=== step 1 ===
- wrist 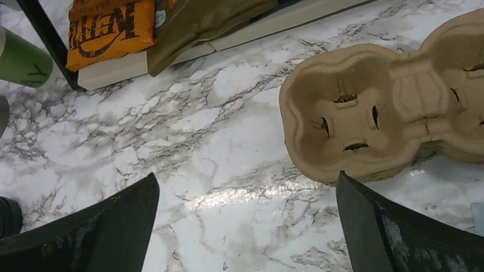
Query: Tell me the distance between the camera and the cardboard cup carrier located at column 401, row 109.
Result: 9.2 inches.
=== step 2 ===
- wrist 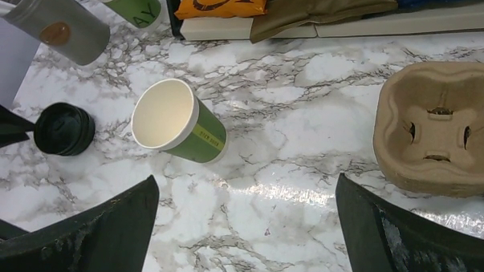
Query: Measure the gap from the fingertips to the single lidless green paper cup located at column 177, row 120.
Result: 9.4 inches.
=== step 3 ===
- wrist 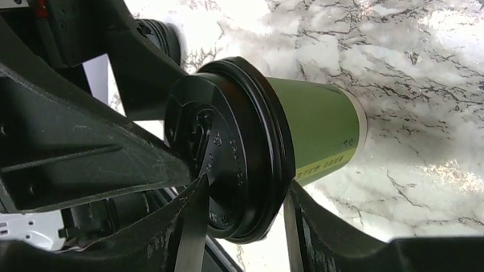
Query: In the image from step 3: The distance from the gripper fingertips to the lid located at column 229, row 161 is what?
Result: 0.9 inches.
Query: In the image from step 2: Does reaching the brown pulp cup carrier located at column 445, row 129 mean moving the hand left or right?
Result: Right.
